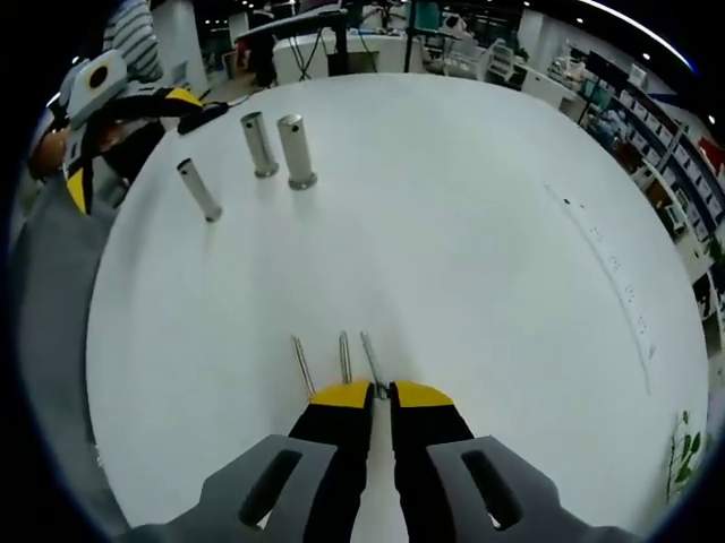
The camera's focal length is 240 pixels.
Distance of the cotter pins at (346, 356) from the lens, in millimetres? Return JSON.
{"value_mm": 129}
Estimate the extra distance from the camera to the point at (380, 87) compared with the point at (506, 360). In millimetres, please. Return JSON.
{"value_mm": 218}
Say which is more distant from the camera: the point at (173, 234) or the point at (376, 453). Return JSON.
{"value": "point at (173, 234)"}
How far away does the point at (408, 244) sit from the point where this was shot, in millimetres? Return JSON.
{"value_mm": 168}
